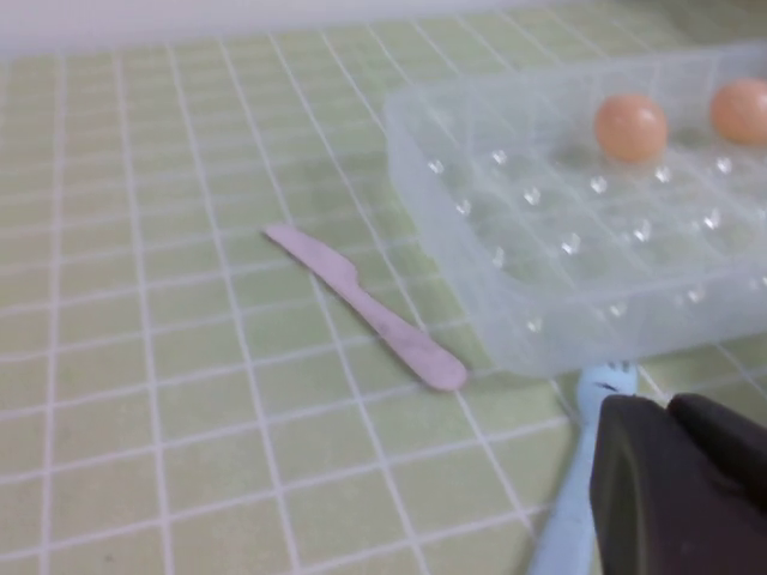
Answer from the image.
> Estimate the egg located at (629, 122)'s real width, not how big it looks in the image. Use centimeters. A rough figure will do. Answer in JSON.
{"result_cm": 5}
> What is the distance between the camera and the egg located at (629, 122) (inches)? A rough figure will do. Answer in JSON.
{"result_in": 20}
